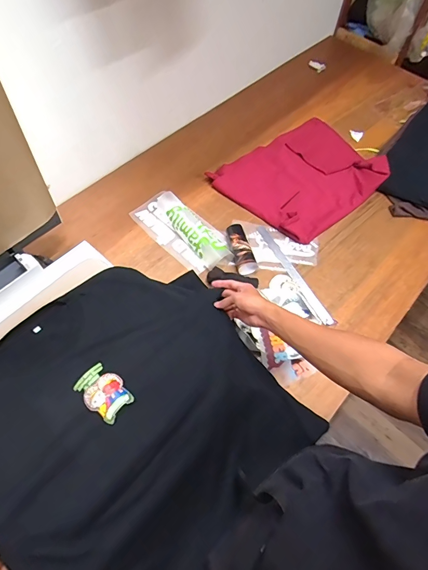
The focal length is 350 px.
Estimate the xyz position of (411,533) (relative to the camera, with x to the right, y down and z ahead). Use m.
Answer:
(0.137, 0.173, 0.241)

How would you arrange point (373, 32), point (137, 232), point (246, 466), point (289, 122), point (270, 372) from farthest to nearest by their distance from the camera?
point (373, 32) → point (289, 122) → point (137, 232) → point (270, 372) → point (246, 466)

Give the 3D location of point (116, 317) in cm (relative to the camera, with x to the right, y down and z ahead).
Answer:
(-21.1, 7.0, 74.9)

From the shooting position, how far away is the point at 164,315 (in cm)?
74.9

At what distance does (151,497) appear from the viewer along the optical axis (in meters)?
0.658

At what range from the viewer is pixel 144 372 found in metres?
0.733

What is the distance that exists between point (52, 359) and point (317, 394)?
22.32 inches

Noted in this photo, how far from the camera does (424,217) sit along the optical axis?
1.045 m

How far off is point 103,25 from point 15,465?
0.926 metres

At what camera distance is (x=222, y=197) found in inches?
41.05

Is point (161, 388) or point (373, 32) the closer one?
point (161, 388)

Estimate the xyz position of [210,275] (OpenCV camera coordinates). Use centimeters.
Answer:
(-0.8, -2.4, 86.7)

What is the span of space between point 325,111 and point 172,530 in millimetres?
1337

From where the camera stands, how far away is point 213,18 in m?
0.878

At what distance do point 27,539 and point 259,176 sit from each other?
1014 millimetres

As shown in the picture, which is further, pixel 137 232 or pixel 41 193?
pixel 137 232

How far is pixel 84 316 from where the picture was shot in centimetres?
73.6

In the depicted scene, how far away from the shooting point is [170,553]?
620mm

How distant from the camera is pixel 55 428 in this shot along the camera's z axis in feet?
2.143

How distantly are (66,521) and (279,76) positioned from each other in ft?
4.613

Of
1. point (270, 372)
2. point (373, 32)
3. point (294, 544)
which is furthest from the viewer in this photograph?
point (373, 32)

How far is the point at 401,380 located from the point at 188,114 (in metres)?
0.984

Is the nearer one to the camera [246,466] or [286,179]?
[246,466]
